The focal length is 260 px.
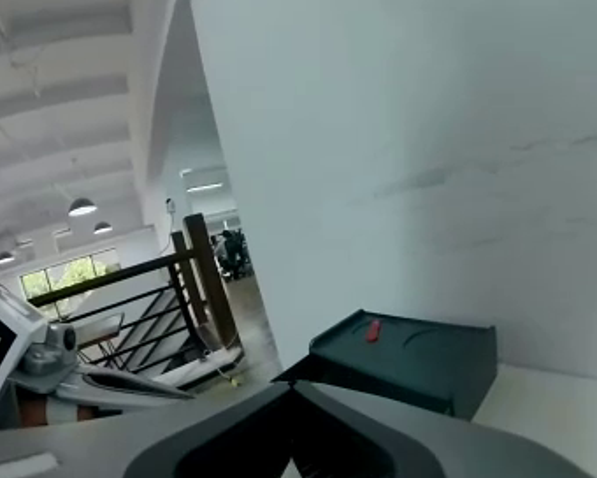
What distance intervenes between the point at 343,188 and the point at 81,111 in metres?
4.583

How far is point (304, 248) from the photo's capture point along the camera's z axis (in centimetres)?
66.3

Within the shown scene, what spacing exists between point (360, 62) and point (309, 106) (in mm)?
151

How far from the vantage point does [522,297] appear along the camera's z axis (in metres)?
0.277

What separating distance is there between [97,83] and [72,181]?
7.881 feet

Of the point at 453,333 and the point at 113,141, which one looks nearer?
the point at 453,333

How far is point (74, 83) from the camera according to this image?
2.662 m

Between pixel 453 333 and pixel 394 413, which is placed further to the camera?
pixel 453 333

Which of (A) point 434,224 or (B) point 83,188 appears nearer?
(A) point 434,224

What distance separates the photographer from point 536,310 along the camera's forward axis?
0.862 ft

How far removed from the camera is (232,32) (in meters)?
0.689

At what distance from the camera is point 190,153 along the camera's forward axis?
3.874m

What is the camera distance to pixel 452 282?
0.361m

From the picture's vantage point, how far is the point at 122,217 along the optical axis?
519.9 cm

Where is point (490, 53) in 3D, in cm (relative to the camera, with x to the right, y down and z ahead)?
(22.6, -22.3, 24.1)

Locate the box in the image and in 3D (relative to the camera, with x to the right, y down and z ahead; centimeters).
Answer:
(409, 355), at (14.6, 15.1, 31.1)

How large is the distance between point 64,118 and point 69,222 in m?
2.494

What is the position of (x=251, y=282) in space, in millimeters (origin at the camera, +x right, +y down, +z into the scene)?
(-823, 755, 4589)
